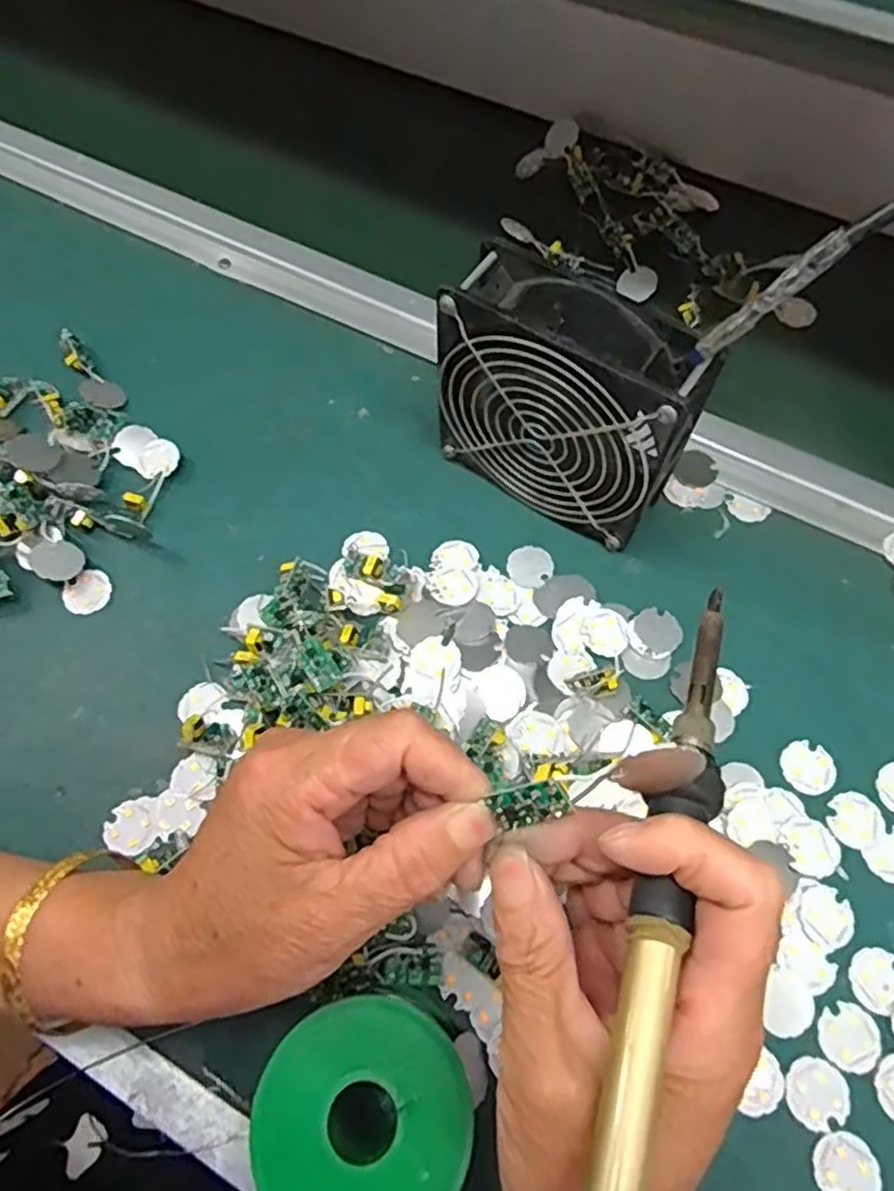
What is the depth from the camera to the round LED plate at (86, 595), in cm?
36.9
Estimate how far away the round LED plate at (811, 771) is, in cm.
33.0
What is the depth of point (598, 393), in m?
0.32
